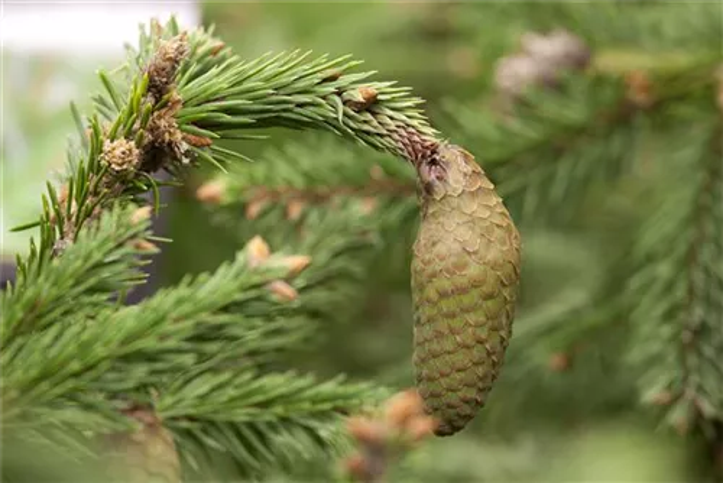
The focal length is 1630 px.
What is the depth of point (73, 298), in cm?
56.7
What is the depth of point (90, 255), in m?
0.57
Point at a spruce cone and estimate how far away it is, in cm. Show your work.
Position in the image: (461, 287)
Endpoints: (456, 431), (461, 151)
Apparent size = sqrt((461 - 456)**2 + (431 - 151)**2) = 280 px
Physical size ~ 9.6 cm
Depth = focal length * physical size / apparent size = 1630 * 9.6 / 280 = 55.9 cm
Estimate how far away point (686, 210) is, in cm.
83.3
